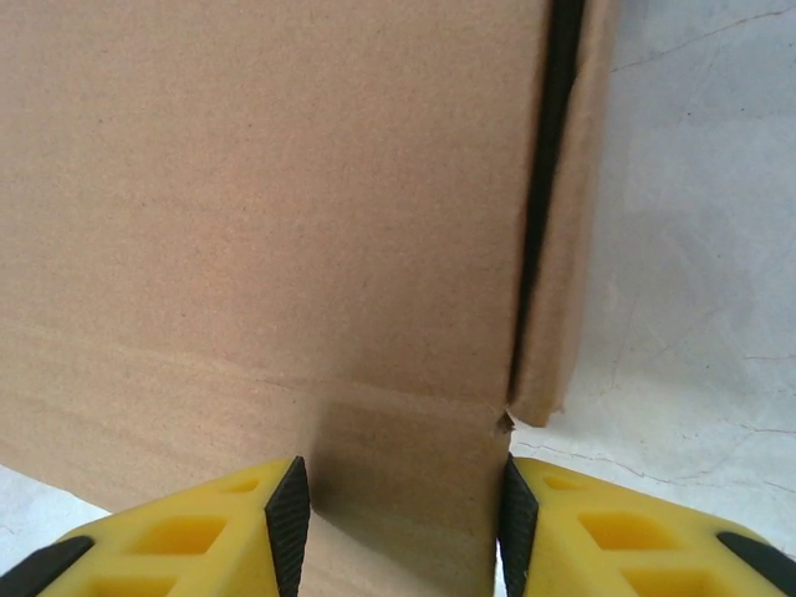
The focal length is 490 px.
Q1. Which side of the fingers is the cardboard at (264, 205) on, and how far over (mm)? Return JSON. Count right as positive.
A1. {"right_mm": -30}

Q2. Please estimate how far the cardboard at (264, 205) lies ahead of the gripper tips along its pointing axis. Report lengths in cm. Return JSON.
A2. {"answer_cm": 3.8}

